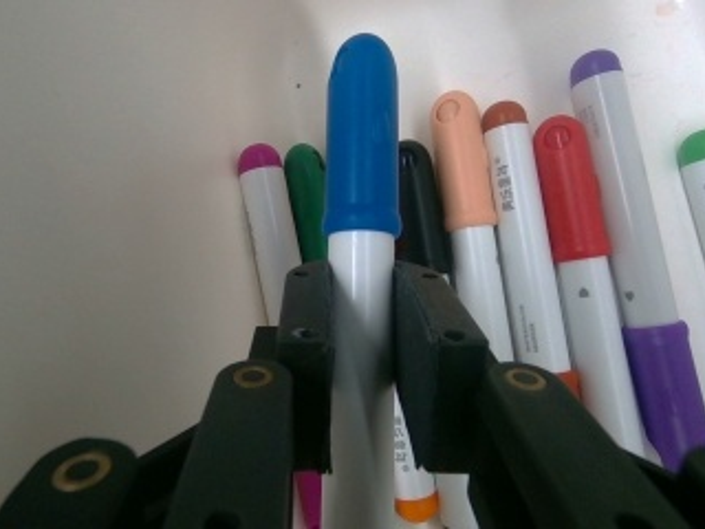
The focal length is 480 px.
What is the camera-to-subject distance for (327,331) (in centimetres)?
7.6

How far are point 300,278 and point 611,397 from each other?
0.372ft

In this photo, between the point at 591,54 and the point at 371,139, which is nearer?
the point at 371,139

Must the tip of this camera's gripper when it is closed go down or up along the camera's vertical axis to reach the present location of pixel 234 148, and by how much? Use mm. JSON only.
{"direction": "up", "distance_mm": 46}

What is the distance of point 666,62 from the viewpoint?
16.7cm

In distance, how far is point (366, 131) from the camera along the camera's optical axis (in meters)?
0.105

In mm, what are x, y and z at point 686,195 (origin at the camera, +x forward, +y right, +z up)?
(163, 107, 22)

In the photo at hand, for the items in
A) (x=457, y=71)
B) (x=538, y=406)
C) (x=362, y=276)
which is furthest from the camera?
(x=457, y=71)

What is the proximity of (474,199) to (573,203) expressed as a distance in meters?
0.030

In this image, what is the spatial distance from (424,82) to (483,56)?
2.2 centimetres

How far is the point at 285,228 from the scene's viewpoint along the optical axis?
15.9 cm

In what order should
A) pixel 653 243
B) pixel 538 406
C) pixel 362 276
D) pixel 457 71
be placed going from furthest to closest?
pixel 457 71
pixel 653 243
pixel 362 276
pixel 538 406

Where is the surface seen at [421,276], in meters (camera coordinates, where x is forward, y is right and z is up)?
(0.097, 0.014, -0.002)

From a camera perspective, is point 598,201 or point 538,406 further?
point 598,201

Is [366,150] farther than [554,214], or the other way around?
[554,214]

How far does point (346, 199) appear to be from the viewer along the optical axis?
102 millimetres

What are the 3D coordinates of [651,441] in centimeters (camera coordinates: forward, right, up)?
(15.2, 9.0, -5.4)

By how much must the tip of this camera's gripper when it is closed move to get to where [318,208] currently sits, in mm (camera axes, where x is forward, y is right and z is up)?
(50, -11, 26)

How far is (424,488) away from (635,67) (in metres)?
0.155

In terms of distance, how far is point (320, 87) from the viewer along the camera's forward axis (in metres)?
0.180

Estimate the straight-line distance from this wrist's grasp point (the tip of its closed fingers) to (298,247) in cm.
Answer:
5.5

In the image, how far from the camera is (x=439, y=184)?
0.163 meters

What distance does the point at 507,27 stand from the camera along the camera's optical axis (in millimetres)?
171

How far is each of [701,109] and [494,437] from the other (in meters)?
0.155

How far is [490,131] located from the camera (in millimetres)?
161

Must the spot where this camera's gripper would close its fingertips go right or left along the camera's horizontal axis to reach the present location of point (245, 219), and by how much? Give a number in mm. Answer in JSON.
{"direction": "left", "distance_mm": 36}

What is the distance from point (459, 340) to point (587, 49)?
0.140 meters
